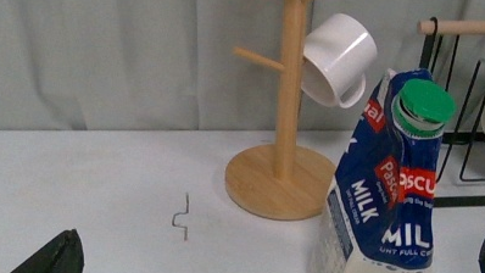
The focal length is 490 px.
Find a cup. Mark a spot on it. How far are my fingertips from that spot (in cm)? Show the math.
Where the fingertips would meet: at (270, 236), depth ~ 10.2 cm
Cup: at (340, 49), depth ~ 46.5 cm
Ahead = object depth - fingertip depth = 46.5 - 10.2 = 36.3 cm
Right of the fingertips ~ 9.9 cm
Down from the fingertips ~ -10.2 cm
Straight-line distance = sqrt(ahead**2 + right**2 + down**2) = sqrt(36.3**2 + 9.9**2 + (-10.2)**2) = 39.0 cm
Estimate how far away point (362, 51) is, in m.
0.47
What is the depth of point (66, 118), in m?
0.63
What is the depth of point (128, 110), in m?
0.61
